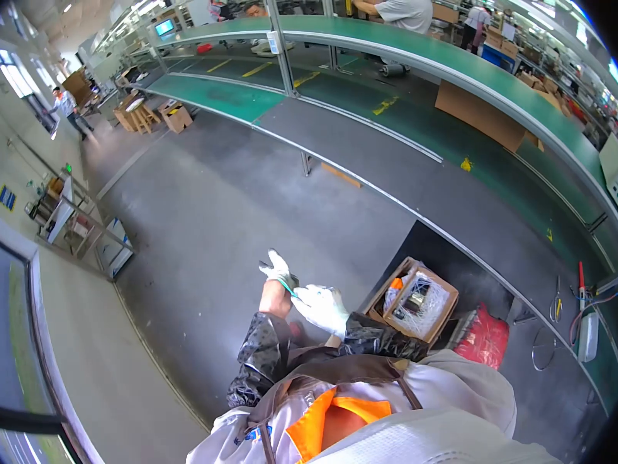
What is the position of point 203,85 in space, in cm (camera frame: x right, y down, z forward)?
(-83.6, -120.9, 154.2)

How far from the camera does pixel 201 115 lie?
2448mm

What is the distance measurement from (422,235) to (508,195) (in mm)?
739

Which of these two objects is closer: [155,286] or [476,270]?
[476,270]

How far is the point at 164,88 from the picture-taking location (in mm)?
1786

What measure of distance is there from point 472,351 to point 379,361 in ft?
2.640

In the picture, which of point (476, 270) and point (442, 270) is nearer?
point (476, 270)

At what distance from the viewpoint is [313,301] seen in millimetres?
451

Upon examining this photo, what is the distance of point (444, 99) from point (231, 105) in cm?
125.1

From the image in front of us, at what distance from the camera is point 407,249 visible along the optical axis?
60.11 inches

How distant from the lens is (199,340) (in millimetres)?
1371

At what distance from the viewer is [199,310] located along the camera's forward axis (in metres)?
1.449

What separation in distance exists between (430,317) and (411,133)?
0.853 m

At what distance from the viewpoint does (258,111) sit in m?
1.196

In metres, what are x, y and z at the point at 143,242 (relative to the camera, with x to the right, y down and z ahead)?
(-1.424, 0.082, 1.704)

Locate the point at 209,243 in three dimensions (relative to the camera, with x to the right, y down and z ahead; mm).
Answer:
(-710, 81, 1607)

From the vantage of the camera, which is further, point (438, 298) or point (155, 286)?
point (155, 286)

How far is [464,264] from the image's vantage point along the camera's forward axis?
1.376 metres

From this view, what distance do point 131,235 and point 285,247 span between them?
1.542 m

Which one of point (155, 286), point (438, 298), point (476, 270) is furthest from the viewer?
point (155, 286)

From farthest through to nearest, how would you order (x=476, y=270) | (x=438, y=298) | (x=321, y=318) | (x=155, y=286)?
(x=155, y=286), (x=476, y=270), (x=438, y=298), (x=321, y=318)

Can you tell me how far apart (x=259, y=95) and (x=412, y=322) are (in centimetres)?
149.6

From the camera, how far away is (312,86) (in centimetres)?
124.0
